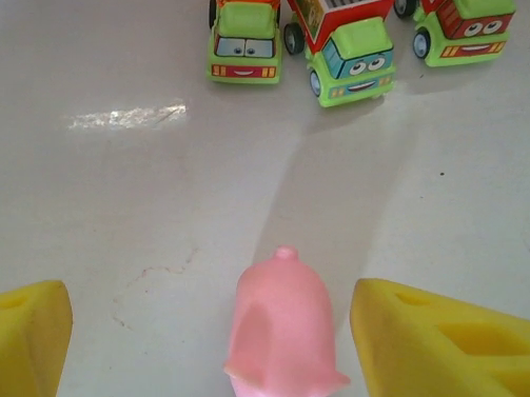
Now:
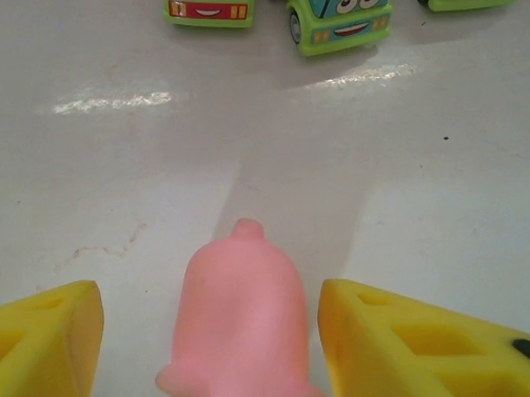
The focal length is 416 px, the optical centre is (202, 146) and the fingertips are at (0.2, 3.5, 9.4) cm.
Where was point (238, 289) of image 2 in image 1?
[281, 300]
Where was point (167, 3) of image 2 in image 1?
[209, 66]
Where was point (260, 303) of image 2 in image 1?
[299, 311]
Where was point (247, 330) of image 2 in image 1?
[289, 331]
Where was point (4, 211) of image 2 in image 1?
[83, 237]
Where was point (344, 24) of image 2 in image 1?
[355, 83]
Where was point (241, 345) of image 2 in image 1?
[286, 342]
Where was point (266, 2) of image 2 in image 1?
[289, 60]
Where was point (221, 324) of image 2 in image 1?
[269, 326]
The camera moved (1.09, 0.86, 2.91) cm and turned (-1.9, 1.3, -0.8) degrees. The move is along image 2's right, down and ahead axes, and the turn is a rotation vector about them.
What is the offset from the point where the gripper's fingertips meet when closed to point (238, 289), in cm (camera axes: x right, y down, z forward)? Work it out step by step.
Same point in image 1: (281, 300)
Lens distortion: small
Without the rotation = (281, 300) rotated by (1.9, -1.3, 0.8) degrees = (268, 285)
Shift in x = 268 - 238 = 30 px
Pixels from centre = 268 - 202 = 66 px
Depth = (focal length · move right - pixels from centre · move ahead) / shift = (416 · 1.09 - 66 · 2.91) / 30 = (453.44 - 192.06) / 30 = 261.38 / 30 = 8.7 cm
Right of the camera = (x - centre x) · depth / focal length = (238 - 202) · 8.7 / 416 = 0.8 cm
Down from the camera = (y - centre y) · depth / focal length = (289 - 146) · 8.7 / 416 = 3.0 cm
From the fingertips = (right, down, depth) - fingertips = (0.8, 3.0, 8.7) - (0.2, 3.5, 9.4) = (0.6, -0.5, -0.7) cm
Between the fingers? yes
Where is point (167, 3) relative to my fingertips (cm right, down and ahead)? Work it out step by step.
Same point in image 1: (209, 66)
Lens distortion: small
Without the rotation = (209, 66) rotated by (1.9, -1.3, 0.8) degrees = (201, 52)
Shift in y = 52 - 3 = 49 px
Pixels from centre = 52 - 146 = -94 px
Depth = (focal length · move down - pixels from centre · move ahead) / shift = (416 · 0.86 - (-94) · 2.91) / 49 = (357.76 - (-273.54)) / 49 = 631.3 / 49 = 12.9 cm
Right of the camera = (x - centre x) · depth / focal length = (167 - 202) · 12.9 / 416 = -1.1 cm
Down from the camera = (y - centre y) · depth / focal length = (3 - 146) · 12.9 / 416 = -4.4 cm
From the fingertips = (right, down, depth) - fingertips = (-1.1, -4.4, 12.9) - (0.2, 3.5, 9.4) = (-1.3, -7.9, 3.5) cm
Between the fingers? no
